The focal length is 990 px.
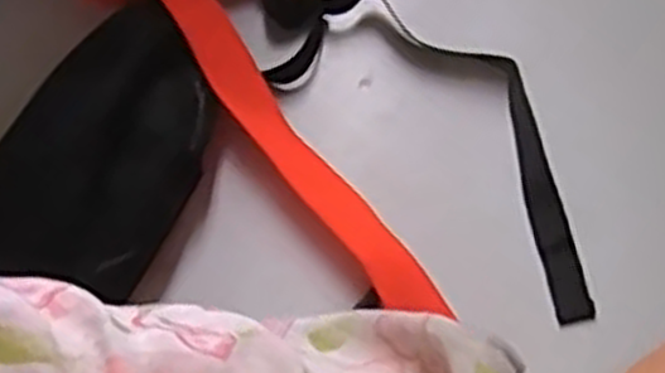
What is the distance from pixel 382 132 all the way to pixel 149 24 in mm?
165

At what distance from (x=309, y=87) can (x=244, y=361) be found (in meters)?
0.375

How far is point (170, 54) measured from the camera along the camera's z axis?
59.9 centimetres

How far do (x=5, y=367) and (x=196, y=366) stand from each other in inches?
2.06

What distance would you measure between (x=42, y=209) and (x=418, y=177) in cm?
23.3

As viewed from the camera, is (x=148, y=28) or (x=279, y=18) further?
(x=279, y=18)

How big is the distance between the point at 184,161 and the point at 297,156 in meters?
0.072

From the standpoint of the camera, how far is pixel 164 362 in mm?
296

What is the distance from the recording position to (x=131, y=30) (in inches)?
23.64

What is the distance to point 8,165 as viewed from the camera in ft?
1.915

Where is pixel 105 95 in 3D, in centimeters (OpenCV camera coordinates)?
(-12.7, -5.2, 56.8)

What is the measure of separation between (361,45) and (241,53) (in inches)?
3.31

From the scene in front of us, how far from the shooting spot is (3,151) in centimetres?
59.9

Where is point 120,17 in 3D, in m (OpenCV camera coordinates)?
(-0.132, -0.106, 0.630)

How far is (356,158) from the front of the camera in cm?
65.3

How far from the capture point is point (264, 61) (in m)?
0.679

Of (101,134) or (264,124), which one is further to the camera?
(264,124)

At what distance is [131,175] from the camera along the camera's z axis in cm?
58.0

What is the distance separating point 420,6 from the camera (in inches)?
26.18

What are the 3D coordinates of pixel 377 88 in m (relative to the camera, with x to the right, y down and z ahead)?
(0.031, -0.066, 0.664)
